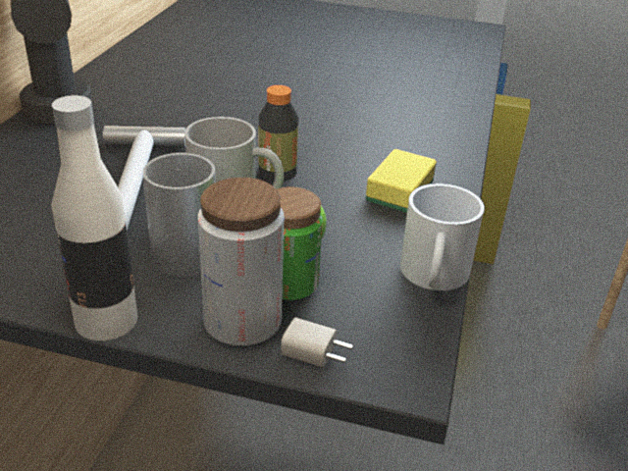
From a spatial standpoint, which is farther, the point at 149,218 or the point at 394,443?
the point at 394,443

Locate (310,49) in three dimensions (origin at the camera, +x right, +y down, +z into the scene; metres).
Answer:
(-0.006, -0.345, 1.336)

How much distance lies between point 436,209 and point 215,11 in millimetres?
882

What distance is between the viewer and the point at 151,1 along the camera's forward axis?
143.8 cm

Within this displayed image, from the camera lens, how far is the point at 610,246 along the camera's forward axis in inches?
92.11

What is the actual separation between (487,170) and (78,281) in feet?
5.227

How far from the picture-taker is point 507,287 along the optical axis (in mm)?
2144

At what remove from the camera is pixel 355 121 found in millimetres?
1099

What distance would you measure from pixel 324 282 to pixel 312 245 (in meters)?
0.076

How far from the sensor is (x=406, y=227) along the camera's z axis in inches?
30.27

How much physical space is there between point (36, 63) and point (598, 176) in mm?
2248

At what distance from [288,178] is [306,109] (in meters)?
0.219

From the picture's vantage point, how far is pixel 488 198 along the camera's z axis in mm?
2107

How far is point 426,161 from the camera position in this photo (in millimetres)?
938

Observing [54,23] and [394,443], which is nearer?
[54,23]

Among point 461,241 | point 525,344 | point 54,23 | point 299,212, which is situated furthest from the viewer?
point 525,344

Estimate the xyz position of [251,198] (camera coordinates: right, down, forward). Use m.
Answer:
(-0.054, -0.032, 0.629)

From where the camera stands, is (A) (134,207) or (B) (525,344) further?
(B) (525,344)

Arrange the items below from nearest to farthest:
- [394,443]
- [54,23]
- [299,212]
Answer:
1. [299,212]
2. [54,23]
3. [394,443]

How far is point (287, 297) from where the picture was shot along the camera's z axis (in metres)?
0.738

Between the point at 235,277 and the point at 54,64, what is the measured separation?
0.554m

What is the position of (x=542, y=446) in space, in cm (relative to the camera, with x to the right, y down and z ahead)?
(52.6, 48.8, 166.3)

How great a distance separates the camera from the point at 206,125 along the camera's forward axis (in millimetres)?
867
